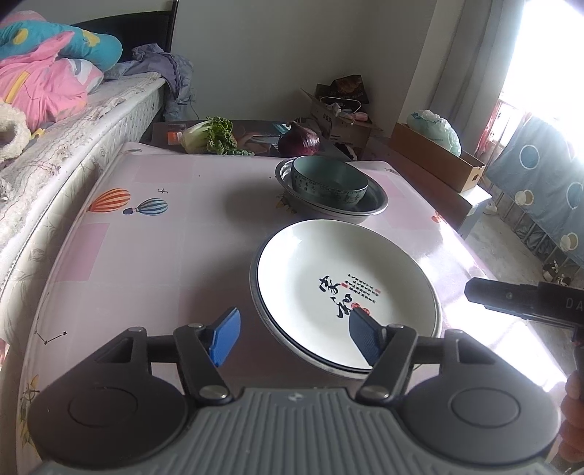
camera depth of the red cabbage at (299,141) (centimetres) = 61
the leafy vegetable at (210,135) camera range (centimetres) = 53
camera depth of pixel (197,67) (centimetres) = 141
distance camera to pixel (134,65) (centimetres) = 95
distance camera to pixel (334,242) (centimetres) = 31
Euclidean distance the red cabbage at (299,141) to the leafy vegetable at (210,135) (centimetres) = 21
